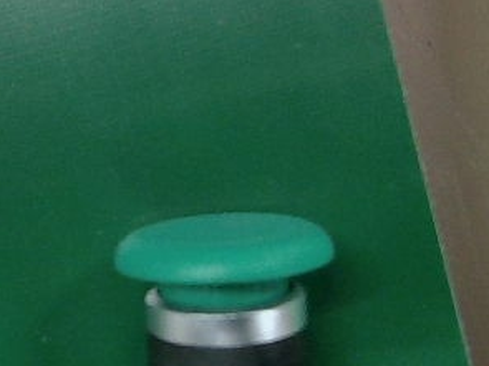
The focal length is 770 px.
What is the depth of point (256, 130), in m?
0.153
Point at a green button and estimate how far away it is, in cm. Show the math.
Location: (209, 262)
Opposite edges: (115, 261), (327, 261)
Apparent size = 327 - 115 = 212 px
Real size ≈ 4.0 cm
Depth = focal length · real size / apparent size = 770 · 4.0 / 212 = 14.5 cm
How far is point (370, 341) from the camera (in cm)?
15.6
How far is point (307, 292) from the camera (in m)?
0.155
